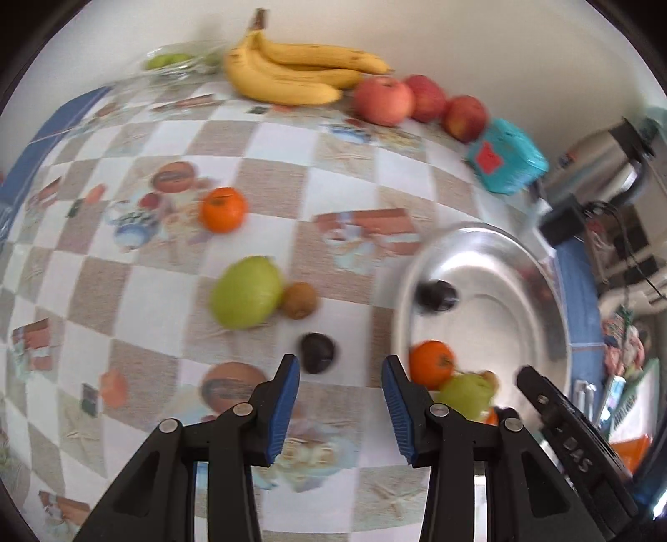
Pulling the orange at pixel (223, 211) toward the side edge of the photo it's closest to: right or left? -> left
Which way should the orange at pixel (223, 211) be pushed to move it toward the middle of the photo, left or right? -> right
